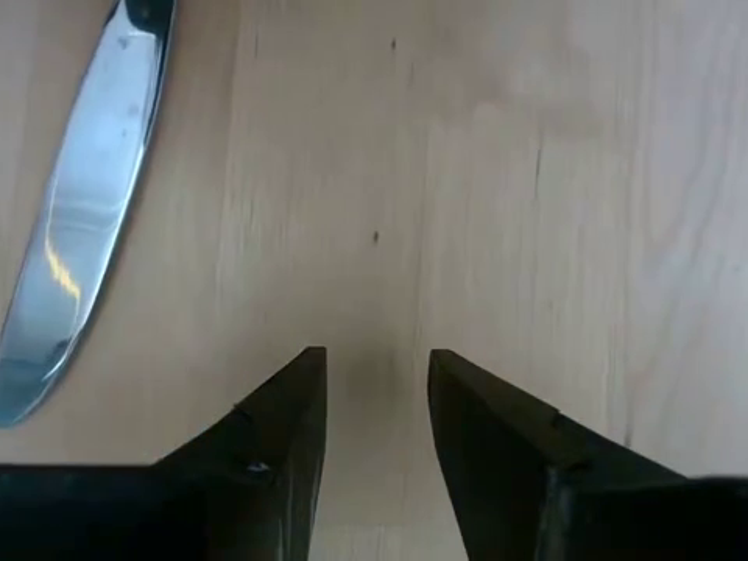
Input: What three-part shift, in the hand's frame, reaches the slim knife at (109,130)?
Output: Head 2.2 in to the left, 2.0 in up and 0.9 in forward.
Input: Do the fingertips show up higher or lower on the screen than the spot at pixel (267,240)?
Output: In the image, the fingertips appear lower than the spot at pixel (267,240).
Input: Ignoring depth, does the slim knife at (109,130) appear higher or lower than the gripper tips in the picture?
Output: In the picture, the slim knife at (109,130) appears higher than the gripper tips.
